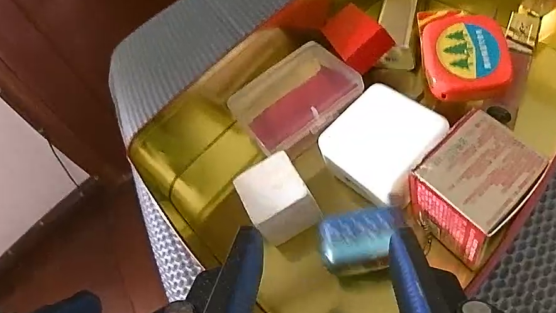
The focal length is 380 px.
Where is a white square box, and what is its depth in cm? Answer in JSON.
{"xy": [383, 139], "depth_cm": 18.0}
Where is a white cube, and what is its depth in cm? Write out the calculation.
Position in the image: (277, 202)
Edges: (256, 165), (297, 235)
Size in pixels = √((297 − 256)² + (235 − 165)²) = 81 px
True size ≈ 4.0 cm
Distance = focal length × true size / size in pixels = 380 × 4.0 / 81 = 18.8 cm
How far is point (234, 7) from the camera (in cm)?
32.9
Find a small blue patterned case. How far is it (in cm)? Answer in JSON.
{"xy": [358, 240], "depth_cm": 15.4}
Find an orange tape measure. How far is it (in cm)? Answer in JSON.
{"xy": [465, 57], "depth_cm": 19.4}
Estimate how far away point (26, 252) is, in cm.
96.4
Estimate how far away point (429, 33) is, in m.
0.206
